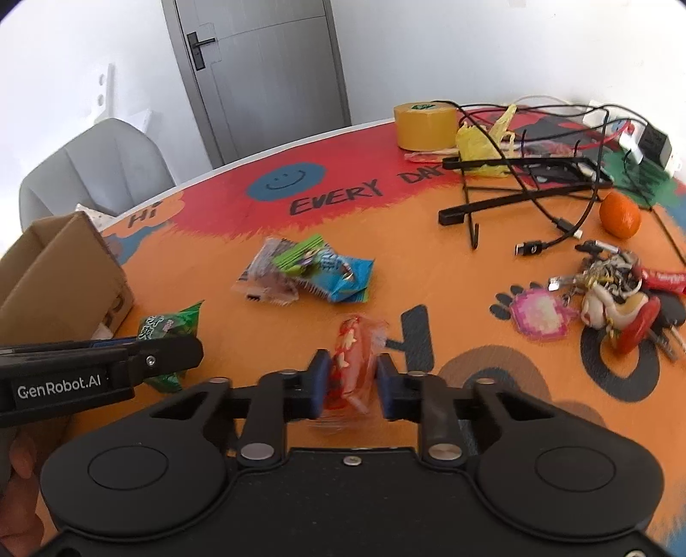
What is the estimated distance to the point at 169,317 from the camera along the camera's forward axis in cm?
15.6

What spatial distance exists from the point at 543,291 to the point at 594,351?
0.06 m

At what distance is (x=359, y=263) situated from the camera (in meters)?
0.21

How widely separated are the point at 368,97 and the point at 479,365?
5.222ft

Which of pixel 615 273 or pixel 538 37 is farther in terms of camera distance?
pixel 538 37

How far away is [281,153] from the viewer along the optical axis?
434 millimetres

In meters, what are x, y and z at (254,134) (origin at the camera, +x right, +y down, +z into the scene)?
(-0.569, -0.866, 1.673)

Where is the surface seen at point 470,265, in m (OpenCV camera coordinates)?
(0.084, -0.012, 0.217)

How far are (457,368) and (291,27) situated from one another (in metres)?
1.89

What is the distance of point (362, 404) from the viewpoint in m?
0.12

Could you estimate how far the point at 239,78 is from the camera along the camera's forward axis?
1422 millimetres

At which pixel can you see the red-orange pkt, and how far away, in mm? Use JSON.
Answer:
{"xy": [352, 364], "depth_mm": 127}

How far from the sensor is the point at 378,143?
15.97 inches

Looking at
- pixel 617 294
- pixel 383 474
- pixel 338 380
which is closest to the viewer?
pixel 383 474

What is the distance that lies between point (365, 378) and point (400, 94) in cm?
128.7

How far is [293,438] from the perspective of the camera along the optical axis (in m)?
0.14

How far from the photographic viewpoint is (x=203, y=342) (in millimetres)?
203

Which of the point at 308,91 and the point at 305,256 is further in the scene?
the point at 308,91
